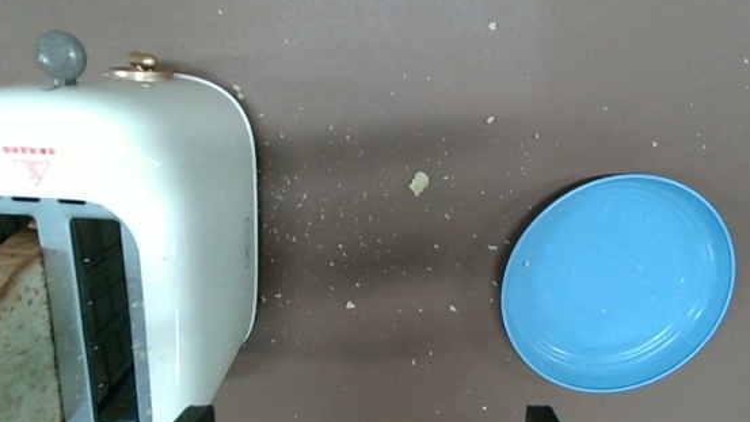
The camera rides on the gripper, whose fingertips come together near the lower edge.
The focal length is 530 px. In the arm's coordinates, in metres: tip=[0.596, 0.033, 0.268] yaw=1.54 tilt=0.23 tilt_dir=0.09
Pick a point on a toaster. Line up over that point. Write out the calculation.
Toaster: pixel (128, 167)
Going straight down, the gripper lands at: (382, 187)
Offset right in the picture: about -0.120 m
Offset up in the picture: about 0.056 m
Picture right, in the arm's axes = (cos(yaw), sin(yaw)) = (cos(1.54), sin(1.54)) = (0.031, 1.000)
Picture up, in the arm's axes = (-sin(yaw), cos(yaw)) = (-1.000, 0.031)
Move = offset right * picture right + offset up * picture up = -0.120 * (0.031, 1.000) + 0.056 * (-1.000, 0.031) = (-0.060, -0.118) m
New position = tip + move = (0.596, 0.033) + (-0.060, -0.118) = (0.536, -0.085) m
Length of the move = sqrt((-0.060)^2 + (-0.118)^2) = 0.132 m
Already lined up (within 0.02 m)? 0.132 >= 0.02, so no
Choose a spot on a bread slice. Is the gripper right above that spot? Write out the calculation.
Bread slice: pixel (14, 388)
Going straight down, the gripper lands at: (382, 187)
Offset right in the picture: about -0.176 m
Offset up in the picture: about -0.041 m
Picture right, in the arm's axes = (cos(yaw), sin(yaw)) = (cos(1.54), sin(1.54)) = (0.031, 1.000)
Picture up, in the arm's axes = (-sin(yaw), cos(yaw)) = (-1.000, 0.031)
Move = offset right * picture right + offset up * picture up = -0.176 * (0.031, 1.000) + (-0.041) * (-1.000, 0.031) = (0.036, -0.177) m
New position = tip + move = (0.596, 0.033) + (0.036, -0.177) = (0.632, -0.144) m
Length of the move = sqrt(0.036^2 + (-0.177)^2) = 0.181 m
Lined up (within 0.02 m)? 0.181 >= 0.02, so no
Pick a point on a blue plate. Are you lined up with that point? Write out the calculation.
Blue plate: pixel (620, 278)
Going straight down, the gripper lands at: (382, 187)
Offset right in the picture: about 0.204 m
Offset up in the picture: about -0.086 m
Picture right, in the arm's axes = (cos(yaw), sin(yaw)) = (cos(1.54), sin(1.54)) = (0.031, 1.000)
Picture up, in the arm's axes = (-sin(yaw), cos(yaw)) = (-1.000, 0.031)
Move = offset right * picture right + offset up * picture up = 0.204 * (0.031, 1.000) + (-0.086) * (-1.000, 0.031) = (0.092, 0.201) m
New position = tip + move = (0.596, 0.033) + (0.092, 0.201) = (0.688, 0.234) m
Length of the move = sqrt(0.092^2 + 0.201^2) = 0.221 m
Lined up (within 0.02 m)? 0.221 >= 0.02, so no
